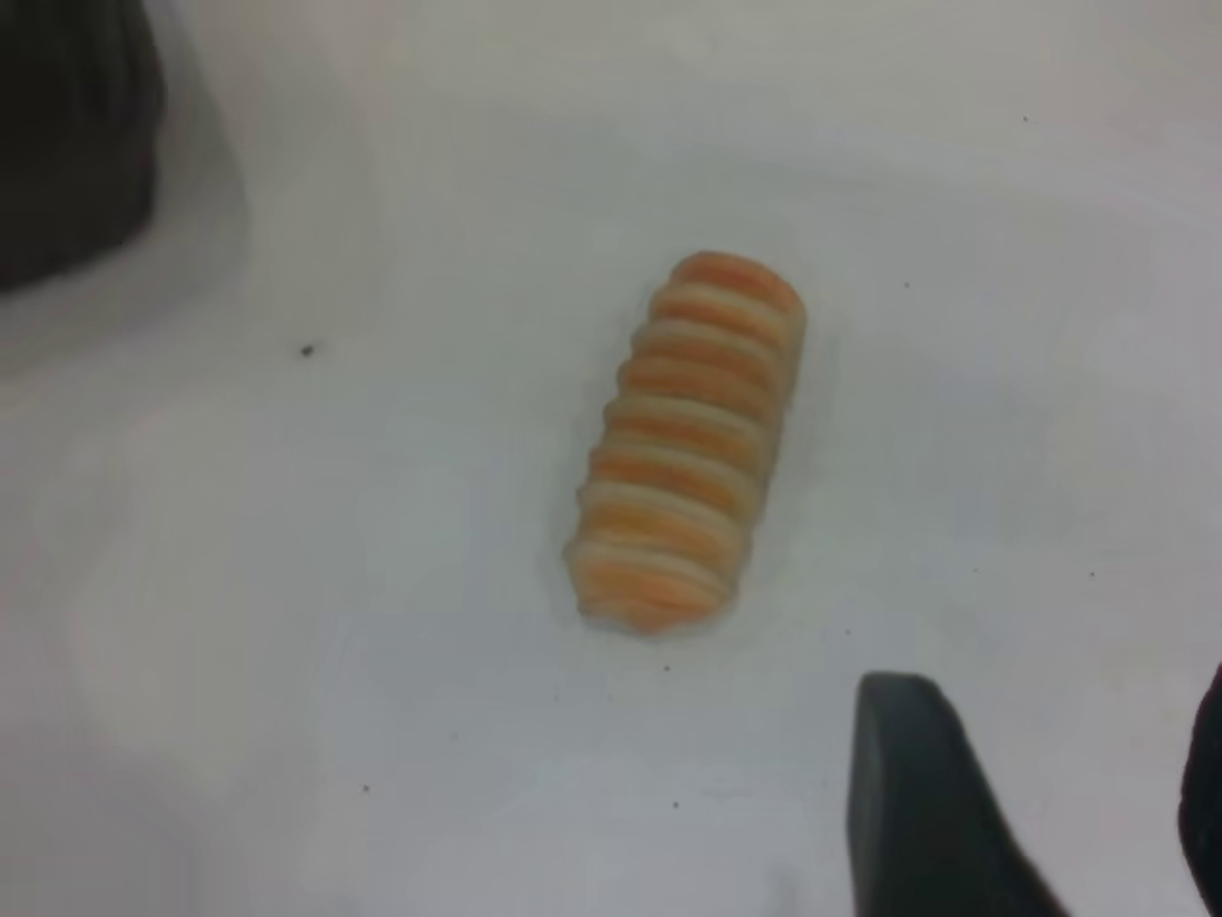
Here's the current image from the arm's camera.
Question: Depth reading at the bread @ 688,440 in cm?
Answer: ~39.8 cm

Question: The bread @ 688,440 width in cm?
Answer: ~6.3 cm

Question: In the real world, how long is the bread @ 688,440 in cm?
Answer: ~14.3 cm

